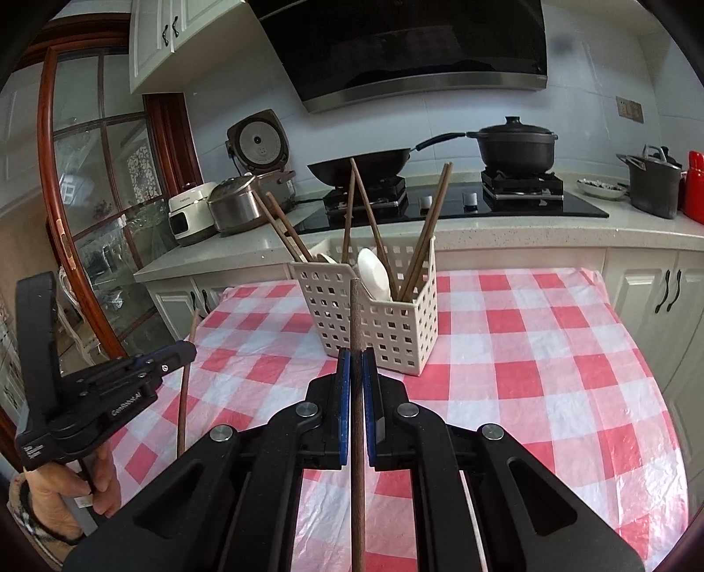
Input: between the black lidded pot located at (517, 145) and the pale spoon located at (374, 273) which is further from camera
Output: The black lidded pot
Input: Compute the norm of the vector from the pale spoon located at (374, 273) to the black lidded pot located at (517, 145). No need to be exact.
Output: 56 cm
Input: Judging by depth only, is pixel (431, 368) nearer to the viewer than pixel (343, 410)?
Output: No
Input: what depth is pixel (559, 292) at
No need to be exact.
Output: 37 cm
